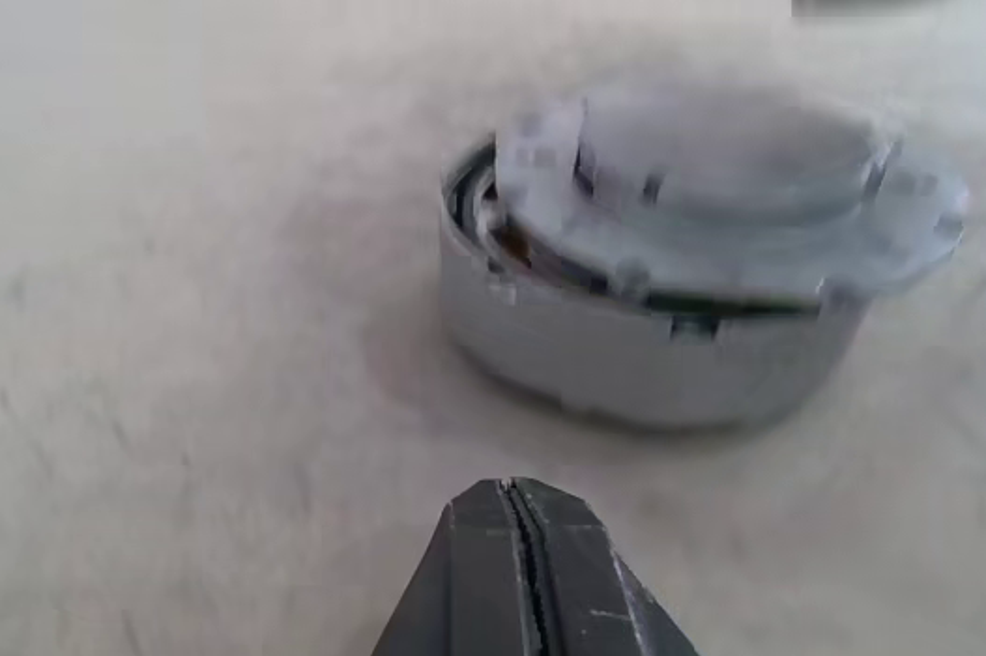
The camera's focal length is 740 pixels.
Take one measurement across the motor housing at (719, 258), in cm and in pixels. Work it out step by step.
Actual size ≈ 7.7 cm
Edges: (442, 194), (878, 295)
Size in the image = √((878 − 442)² + (295 − 194)²) = 448 px
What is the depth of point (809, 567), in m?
0.11
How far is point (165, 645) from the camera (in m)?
0.10
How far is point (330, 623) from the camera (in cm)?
10.1
